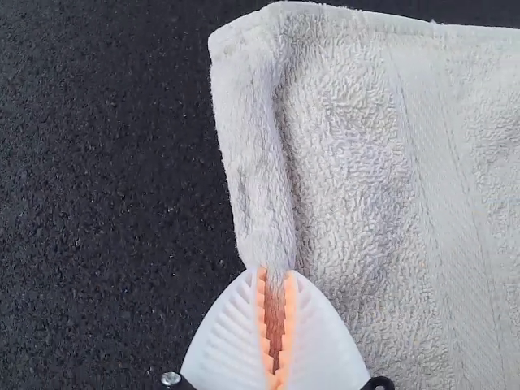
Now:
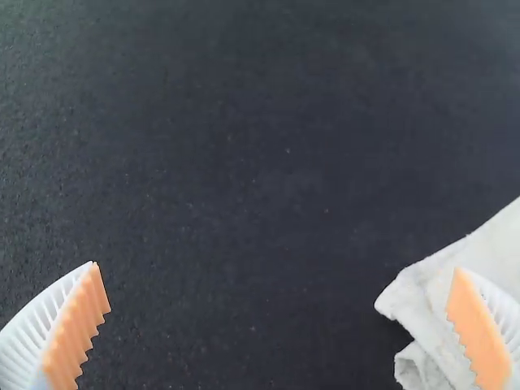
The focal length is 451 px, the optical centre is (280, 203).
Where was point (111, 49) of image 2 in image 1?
out of view
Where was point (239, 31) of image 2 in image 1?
out of view
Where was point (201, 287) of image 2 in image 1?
out of view
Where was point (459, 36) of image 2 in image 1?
out of view
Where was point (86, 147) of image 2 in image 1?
out of view
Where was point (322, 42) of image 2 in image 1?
out of view
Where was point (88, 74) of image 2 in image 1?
out of view
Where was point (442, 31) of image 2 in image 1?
out of view
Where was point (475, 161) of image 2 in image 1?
out of view
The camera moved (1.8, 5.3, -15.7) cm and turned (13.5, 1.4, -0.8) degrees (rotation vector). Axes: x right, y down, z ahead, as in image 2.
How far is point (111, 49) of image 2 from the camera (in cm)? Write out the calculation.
Same point in image 1: out of view, so can't triangulate
Estimated depth ≈ 32.5 cm
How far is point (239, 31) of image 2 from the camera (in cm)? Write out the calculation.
Same point in image 1: out of view, so can't triangulate
Estimated depth ≈ 35.3 cm
